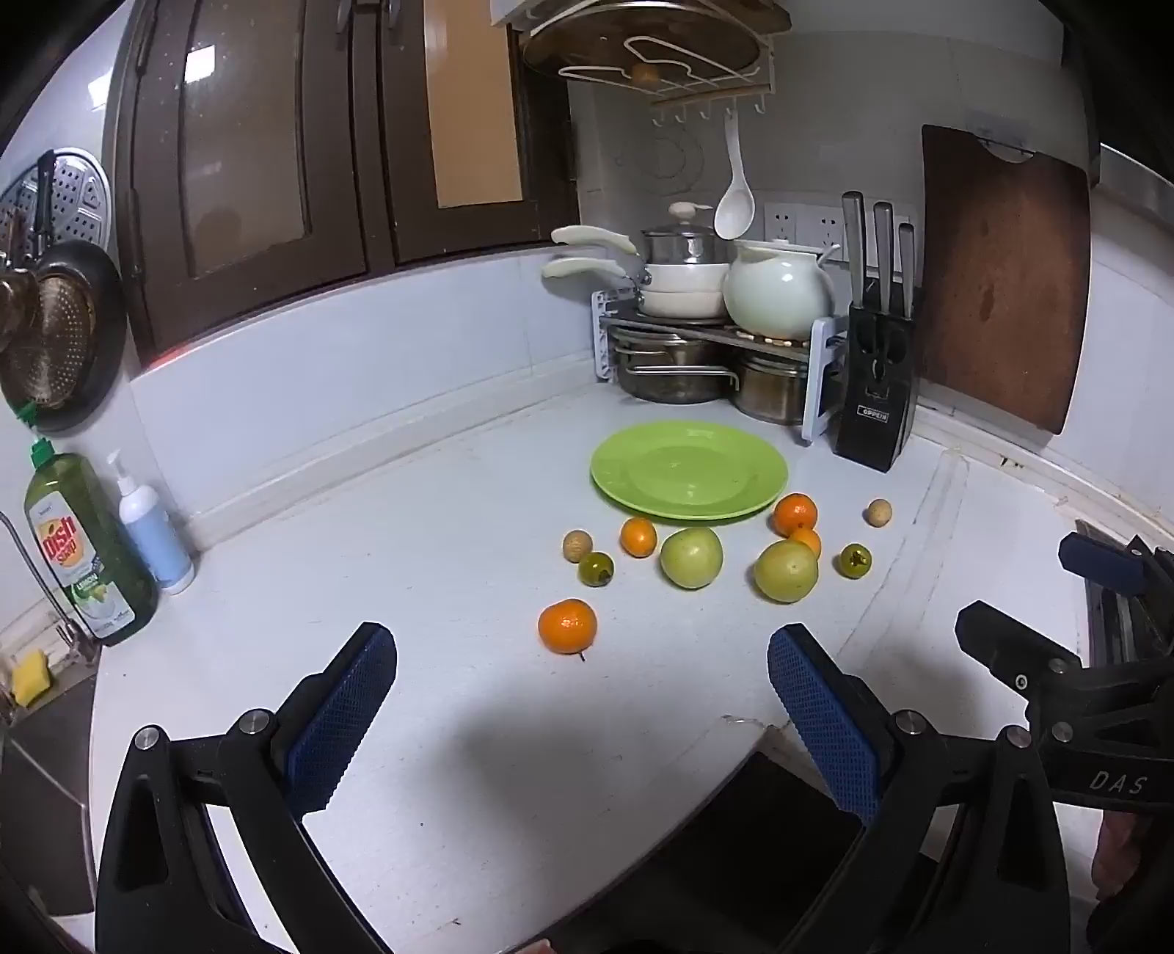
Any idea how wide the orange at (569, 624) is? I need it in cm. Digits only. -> 4.0
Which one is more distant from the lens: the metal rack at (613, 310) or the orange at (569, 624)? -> metal rack
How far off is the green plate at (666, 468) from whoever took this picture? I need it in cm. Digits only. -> 51.3
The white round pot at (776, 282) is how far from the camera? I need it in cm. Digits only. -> 46.9
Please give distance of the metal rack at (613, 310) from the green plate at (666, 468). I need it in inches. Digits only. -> 14.2
